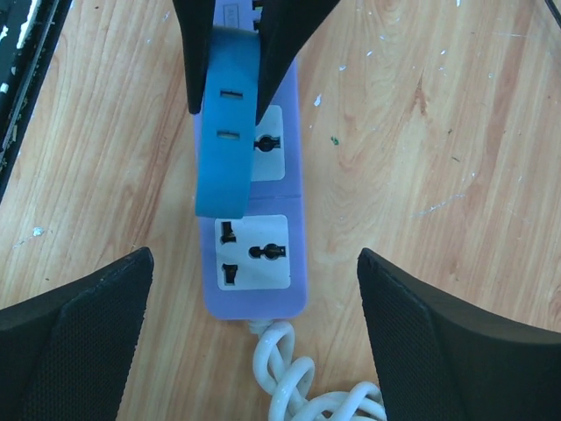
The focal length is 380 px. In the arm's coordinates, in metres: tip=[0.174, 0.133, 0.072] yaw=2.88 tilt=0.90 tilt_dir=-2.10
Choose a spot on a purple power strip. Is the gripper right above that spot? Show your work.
Purple power strip: pixel (249, 304)
Spot straight below the gripper: (242, 252)
Gap right in the image ≈ 0.003 m
Gap up in the image ≈ -0.024 m
Image right, in the arm's axes = (cos(yaw), sin(yaw)) = (cos(2.88), sin(2.88)) = (-0.966, 0.259)
Image up, in the arm's axes = (-sin(yaw), cos(yaw)) = (-0.259, -0.966)
Move = gap right × image right + gap up × image up = 0.003 × (-0.966, 0.259) + (-0.024) × (-0.259, -0.966) = (0.003, 0.024) m
Goal = tip + move = (0.174, 0.133) + (0.003, 0.024) = (0.177, 0.157) m
Distance to move = √(0.003² + 0.024²) = 0.024 m
Lined up (within 0.02 m)? 0.024 ≥ 0.02, so no
